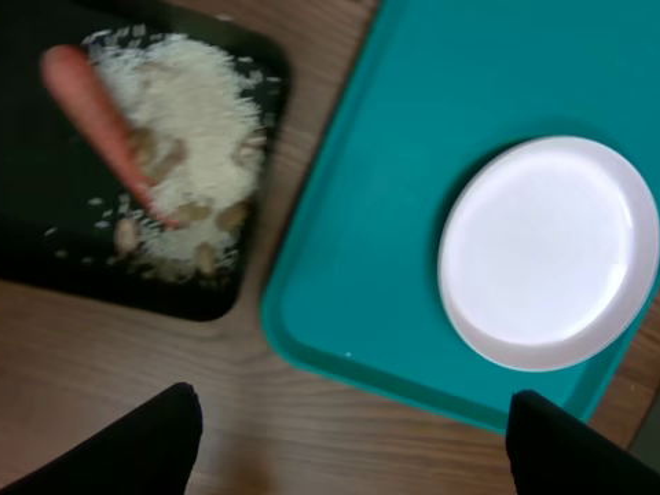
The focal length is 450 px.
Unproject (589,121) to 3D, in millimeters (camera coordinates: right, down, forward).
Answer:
(203, -98, 336)

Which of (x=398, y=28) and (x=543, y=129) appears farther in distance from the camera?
(x=543, y=129)

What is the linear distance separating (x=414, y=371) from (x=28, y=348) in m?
0.29

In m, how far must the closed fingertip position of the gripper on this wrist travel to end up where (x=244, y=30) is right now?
0.24

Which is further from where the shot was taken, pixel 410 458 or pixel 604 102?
pixel 410 458

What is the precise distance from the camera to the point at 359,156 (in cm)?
32.5

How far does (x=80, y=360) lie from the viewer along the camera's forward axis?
337mm

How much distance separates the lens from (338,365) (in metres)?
0.35

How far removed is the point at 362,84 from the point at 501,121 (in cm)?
11.0

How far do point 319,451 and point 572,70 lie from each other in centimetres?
36.4

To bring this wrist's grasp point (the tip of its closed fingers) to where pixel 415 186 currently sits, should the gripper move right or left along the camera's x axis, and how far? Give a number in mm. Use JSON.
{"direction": "right", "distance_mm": 60}

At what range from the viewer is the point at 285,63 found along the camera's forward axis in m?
0.28

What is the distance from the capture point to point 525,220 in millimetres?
342

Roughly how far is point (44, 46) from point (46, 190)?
92 mm

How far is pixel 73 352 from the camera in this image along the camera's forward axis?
335 millimetres

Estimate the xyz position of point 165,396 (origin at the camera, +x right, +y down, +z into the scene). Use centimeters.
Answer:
(-3.1, 2.8, 8.6)

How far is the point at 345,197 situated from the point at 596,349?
25.1 cm

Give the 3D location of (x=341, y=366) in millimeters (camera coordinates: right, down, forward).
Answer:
(10, 93, 351)

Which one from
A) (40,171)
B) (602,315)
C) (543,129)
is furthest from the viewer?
(602,315)

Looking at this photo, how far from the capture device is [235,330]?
13.57 inches

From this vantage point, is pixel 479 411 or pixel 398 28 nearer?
pixel 398 28

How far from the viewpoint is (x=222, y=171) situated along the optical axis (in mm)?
311

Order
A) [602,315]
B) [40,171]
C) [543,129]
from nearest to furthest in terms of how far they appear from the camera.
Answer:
[40,171], [543,129], [602,315]

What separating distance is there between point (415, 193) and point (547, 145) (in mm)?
107

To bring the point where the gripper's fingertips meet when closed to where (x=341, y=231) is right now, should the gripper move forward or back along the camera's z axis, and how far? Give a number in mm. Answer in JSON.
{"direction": "forward", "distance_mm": 240}

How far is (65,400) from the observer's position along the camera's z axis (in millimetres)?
342

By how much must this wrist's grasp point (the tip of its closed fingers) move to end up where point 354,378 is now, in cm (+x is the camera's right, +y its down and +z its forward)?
(1.5, 6.8, 25.3)
